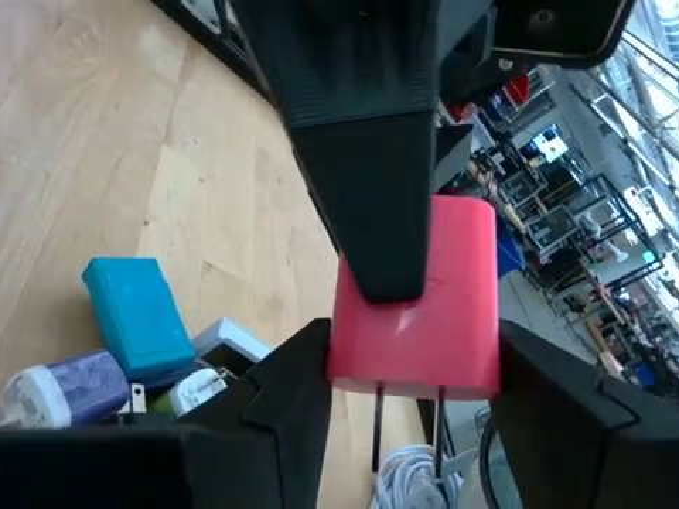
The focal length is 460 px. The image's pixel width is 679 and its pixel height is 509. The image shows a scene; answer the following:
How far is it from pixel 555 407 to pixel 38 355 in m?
0.22

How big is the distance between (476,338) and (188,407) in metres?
0.18

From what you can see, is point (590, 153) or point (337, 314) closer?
point (337, 314)

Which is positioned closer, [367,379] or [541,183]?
[367,379]

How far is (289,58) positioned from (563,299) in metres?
5.40

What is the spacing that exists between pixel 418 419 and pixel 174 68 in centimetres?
40.4

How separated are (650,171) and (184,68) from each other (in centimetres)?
532.6

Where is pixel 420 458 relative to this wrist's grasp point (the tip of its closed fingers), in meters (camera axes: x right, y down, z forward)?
(0.048, 0.141, 0.245)

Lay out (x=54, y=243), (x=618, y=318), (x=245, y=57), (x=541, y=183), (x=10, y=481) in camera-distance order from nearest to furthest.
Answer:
1. (x=10, y=481)
2. (x=54, y=243)
3. (x=245, y=57)
4. (x=618, y=318)
5. (x=541, y=183)

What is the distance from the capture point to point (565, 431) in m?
0.07

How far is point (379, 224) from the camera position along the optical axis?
0.08 metres

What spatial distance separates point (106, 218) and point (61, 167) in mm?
38

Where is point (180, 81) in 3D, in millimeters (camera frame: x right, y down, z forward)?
(-148, -162, 435)

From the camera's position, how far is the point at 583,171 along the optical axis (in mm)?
4782

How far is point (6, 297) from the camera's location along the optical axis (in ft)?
0.70

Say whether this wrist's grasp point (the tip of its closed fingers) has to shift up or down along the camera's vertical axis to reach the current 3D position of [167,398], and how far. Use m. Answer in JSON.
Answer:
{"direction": "down", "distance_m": 0.049}

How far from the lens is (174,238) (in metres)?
0.32

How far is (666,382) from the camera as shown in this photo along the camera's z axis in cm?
373.1

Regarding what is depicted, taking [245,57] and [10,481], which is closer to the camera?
[10,481]

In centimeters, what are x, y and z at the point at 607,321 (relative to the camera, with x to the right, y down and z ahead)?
(278.8, 69.7, 458.8)

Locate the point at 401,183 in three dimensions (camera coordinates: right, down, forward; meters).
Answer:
(0.010, -0.012, 0.074)

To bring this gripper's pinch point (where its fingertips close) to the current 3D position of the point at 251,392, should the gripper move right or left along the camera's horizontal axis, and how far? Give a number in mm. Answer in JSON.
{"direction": "left", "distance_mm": 29}

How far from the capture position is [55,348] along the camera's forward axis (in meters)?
0.22

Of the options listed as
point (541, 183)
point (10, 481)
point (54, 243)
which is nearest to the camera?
point (10, 481)

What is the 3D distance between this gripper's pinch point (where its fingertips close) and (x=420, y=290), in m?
0.03

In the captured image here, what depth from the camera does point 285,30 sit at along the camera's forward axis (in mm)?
62

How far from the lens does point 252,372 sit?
76 millimetres
